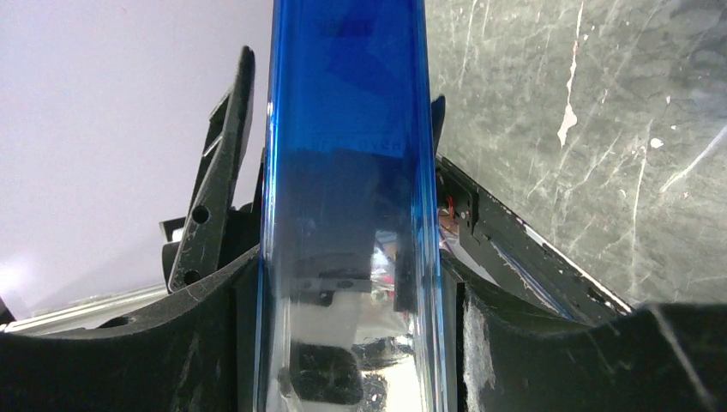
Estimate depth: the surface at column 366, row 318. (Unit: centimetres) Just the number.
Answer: 12.1
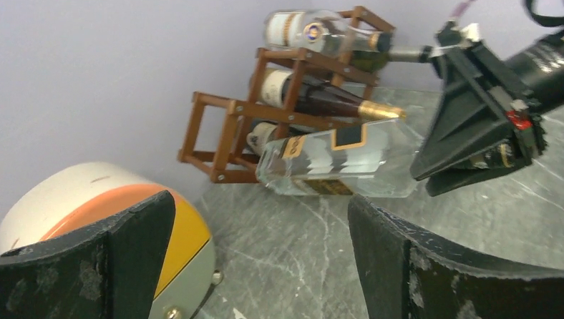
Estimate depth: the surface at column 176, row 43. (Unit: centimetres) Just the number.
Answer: 59.2
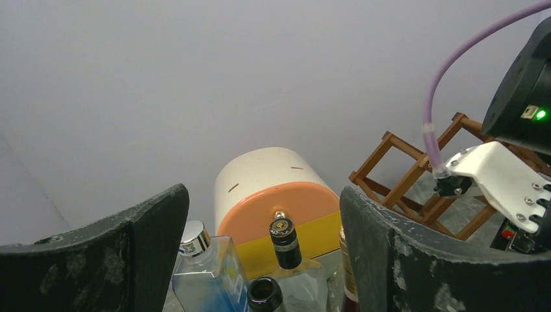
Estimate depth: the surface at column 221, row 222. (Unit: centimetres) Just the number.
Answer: 43.2
